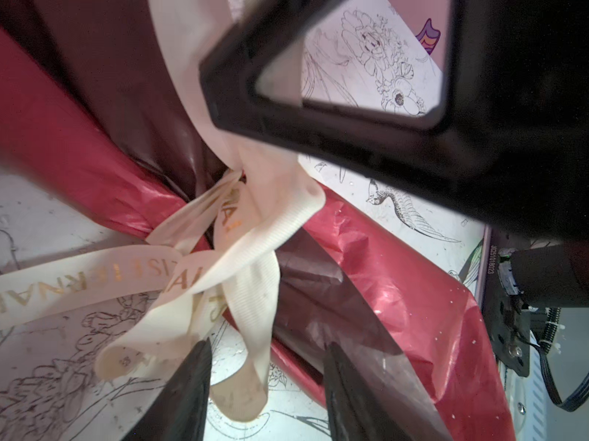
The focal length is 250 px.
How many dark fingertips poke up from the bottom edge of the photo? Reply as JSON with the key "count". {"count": 2}
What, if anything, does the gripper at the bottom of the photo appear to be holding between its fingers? It doesn't appear to be holding anything, as the gap between its fingertips looks empty.
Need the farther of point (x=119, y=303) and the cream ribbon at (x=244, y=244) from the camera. point (x=119, y=303)
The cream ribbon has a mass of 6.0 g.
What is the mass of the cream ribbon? The cream ribbon has a mass of 6.0 g.
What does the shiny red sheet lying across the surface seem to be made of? It seems to be made of thin, glossy plastic or foil wrapping.
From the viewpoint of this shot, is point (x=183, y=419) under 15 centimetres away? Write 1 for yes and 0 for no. 1
